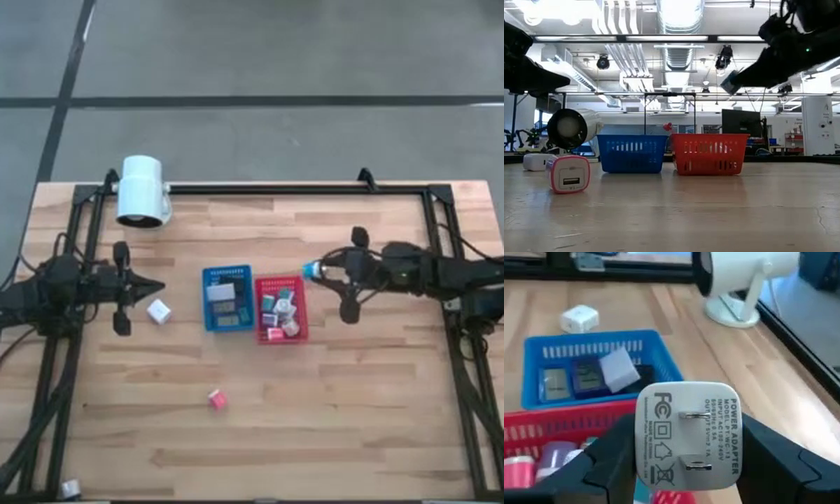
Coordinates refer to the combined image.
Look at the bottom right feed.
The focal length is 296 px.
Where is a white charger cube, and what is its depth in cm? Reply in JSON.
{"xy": [687, 435], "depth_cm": 9.1}
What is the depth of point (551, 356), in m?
0.339
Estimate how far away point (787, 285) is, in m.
2.973
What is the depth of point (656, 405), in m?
0.093
